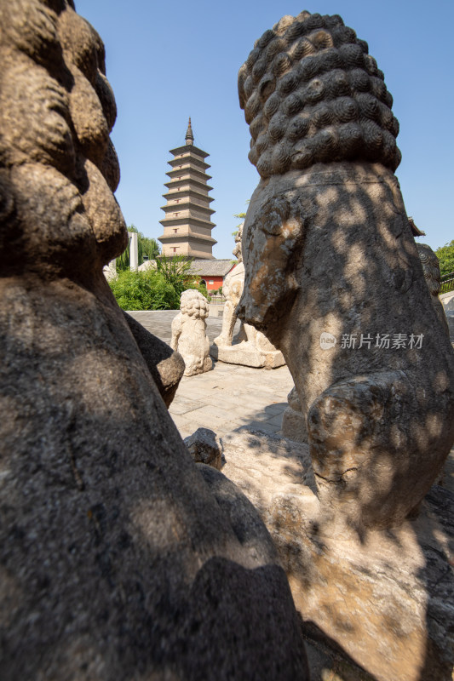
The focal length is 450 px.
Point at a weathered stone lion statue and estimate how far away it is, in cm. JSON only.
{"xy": [248, 334], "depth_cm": 475.2}
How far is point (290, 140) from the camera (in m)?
1.610
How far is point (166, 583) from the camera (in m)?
0.987
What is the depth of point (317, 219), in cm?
154.6
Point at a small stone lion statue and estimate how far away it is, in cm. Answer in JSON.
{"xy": [192, 333], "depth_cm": 432.7}
